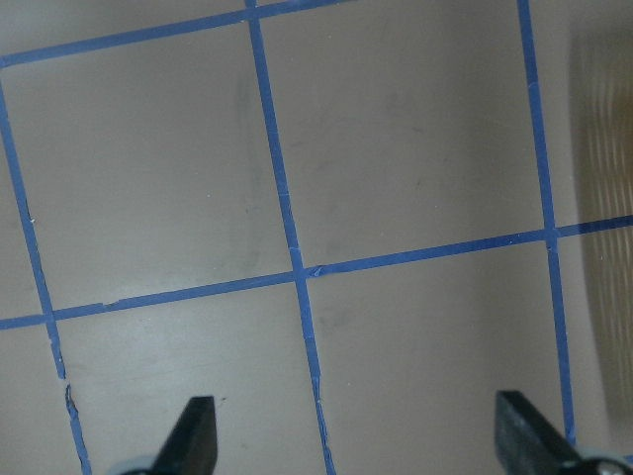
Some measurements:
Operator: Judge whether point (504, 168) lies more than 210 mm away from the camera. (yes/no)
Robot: Yes
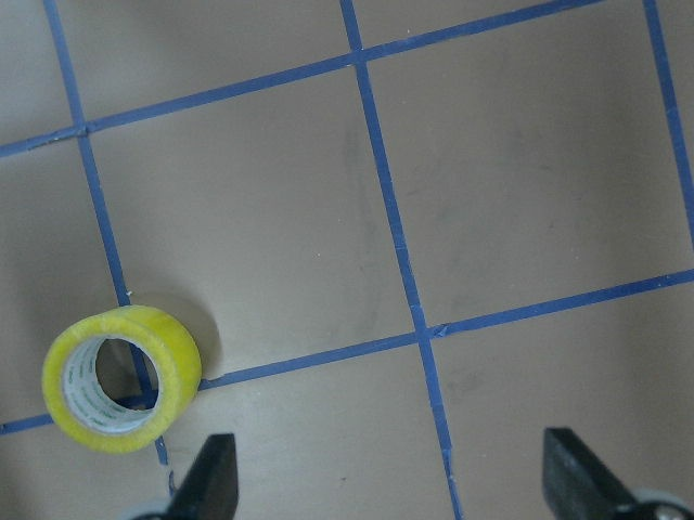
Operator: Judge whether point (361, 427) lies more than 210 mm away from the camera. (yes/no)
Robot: Yes
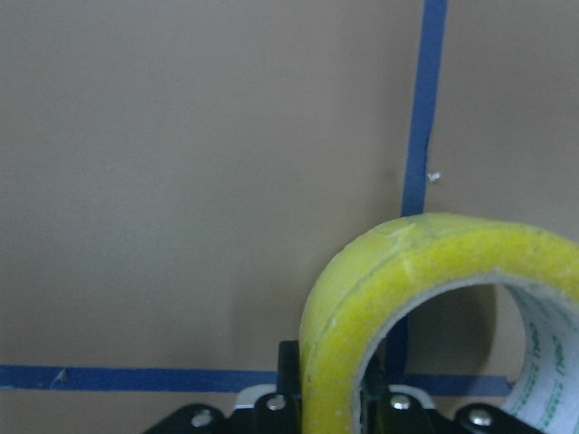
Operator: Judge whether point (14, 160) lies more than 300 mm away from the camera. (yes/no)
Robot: No
